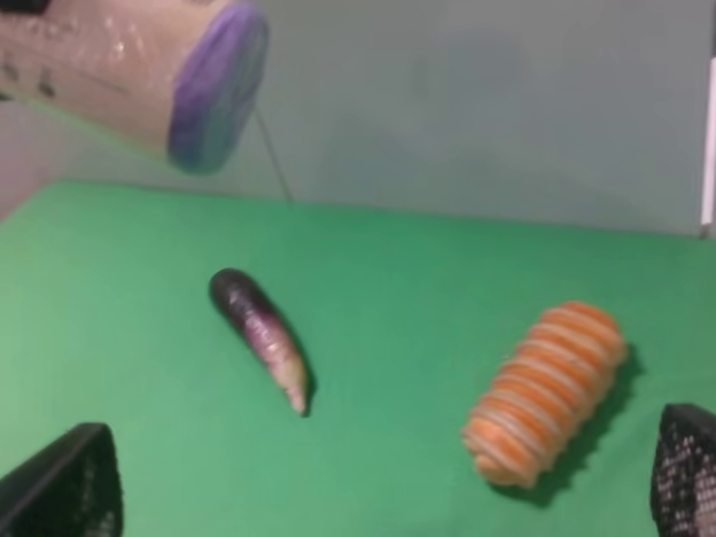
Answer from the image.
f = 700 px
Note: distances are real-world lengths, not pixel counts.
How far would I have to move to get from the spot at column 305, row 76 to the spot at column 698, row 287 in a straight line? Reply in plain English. The spot at column 698, row 287 lies at a distance from the spot at column 305, row 76 of about 35.7 centimeters.
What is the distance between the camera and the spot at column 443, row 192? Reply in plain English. The z-distance from the camera to the spot at column 443, row 192 is 63.9 centimeters.
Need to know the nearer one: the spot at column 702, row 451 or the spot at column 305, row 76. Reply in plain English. For the spot at column 702, row 451 versus the spot at column 305, row 76, closer to the camera is the spot at column 702, row 451.
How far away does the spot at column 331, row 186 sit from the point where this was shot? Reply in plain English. Relative to the camera, the spot at column 331, row 186 sits at a depth of 69.0 centimeters.
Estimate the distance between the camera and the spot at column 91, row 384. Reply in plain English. From the lens, the spot at column 91, row 384 is about 58.9 centimeters away.
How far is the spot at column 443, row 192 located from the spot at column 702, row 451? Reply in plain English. Taking depth into account, the spot at column 443, row 192 and the spot at column 702, row 451 are 53.8 centimeters apart.
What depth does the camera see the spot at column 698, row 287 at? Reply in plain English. Measured from the camera, the spot at column 698, row 287 is 52.2 centimeters away.
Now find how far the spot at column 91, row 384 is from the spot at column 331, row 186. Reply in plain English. The spot at column 91, row 384 lies at a distance from the spot at column 331, row 186 of about 28.3 centimeters.
